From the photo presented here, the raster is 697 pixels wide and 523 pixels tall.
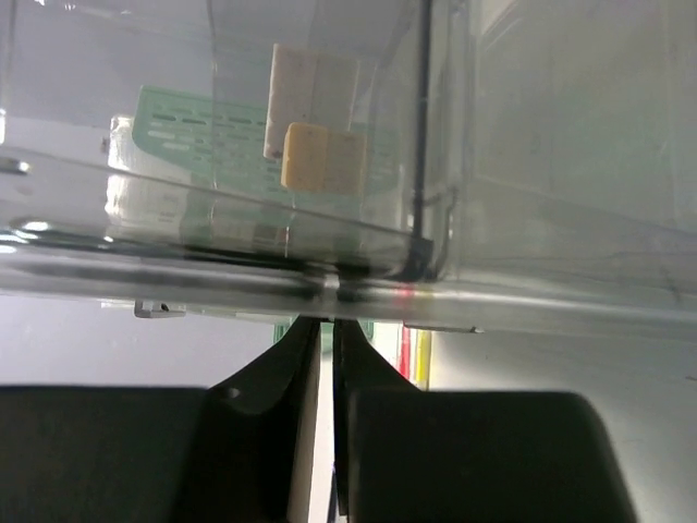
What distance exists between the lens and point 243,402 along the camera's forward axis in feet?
0.217

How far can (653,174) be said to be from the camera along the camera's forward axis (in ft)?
0.463

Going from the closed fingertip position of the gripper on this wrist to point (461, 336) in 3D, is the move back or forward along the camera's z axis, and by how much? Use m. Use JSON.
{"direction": "forward", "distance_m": 0.117}

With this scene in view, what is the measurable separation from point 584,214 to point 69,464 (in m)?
0.185

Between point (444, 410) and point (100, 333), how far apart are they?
992 mm

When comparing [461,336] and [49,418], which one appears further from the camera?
[461,336]

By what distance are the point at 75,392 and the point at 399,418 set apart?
0.027m

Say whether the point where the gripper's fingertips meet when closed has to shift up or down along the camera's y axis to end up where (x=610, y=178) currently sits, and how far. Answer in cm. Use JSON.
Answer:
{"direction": "up", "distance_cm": 5.0}

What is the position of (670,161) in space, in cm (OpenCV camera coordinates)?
(10.3, -3.4, 13.5)

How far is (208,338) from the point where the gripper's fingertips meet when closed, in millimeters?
829

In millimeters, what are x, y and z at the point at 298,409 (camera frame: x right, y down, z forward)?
(-11, 31, 94)

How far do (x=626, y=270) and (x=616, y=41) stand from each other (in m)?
0.088

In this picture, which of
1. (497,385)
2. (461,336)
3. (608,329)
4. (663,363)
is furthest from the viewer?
(461,336)

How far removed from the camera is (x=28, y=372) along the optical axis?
2.750 ft

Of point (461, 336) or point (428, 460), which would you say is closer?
point (428, 460)

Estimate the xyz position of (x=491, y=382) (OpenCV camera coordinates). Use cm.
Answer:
(7.7, 6.2, 22.9)

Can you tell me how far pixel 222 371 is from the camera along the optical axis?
0.913 m

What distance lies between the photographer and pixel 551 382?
183 mm

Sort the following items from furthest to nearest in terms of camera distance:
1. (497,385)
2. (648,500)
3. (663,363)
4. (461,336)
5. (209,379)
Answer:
1. (209,379)
2. (461,336)
3. (497,385)
4. (663,363)
5. (648,500)

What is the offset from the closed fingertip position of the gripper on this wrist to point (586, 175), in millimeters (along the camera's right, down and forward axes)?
(103, -54, 22)

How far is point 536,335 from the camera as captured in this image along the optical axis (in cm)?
19.5

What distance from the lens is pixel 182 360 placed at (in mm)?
898

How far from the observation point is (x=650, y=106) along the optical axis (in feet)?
0.475

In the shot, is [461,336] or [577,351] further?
[461,336]

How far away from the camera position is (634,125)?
151mm

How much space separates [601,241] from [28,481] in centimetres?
17.9

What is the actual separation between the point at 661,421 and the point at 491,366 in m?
0.100
